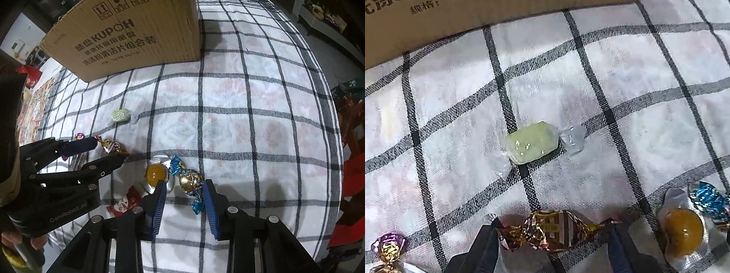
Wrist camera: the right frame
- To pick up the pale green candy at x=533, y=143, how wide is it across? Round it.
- 2 cm
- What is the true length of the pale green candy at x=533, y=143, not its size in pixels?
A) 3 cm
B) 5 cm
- A
